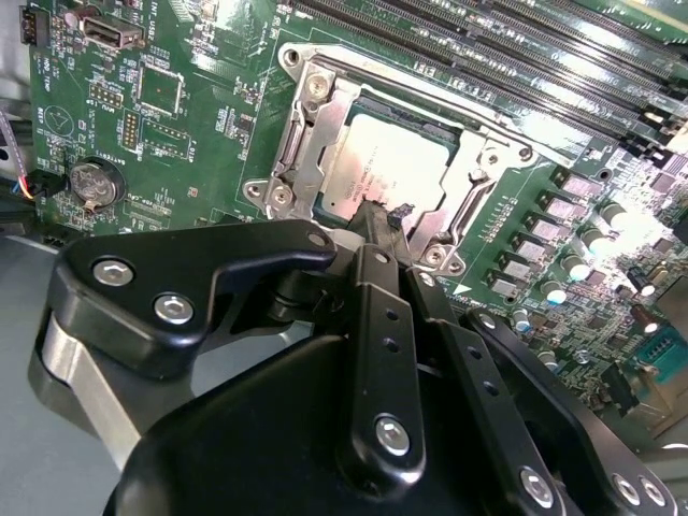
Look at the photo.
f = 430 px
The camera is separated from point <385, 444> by 62 mm.
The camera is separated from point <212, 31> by 150 mm.
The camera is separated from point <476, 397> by 79 mm.
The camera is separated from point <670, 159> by 138 mm.
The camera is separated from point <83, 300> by 67 mm.
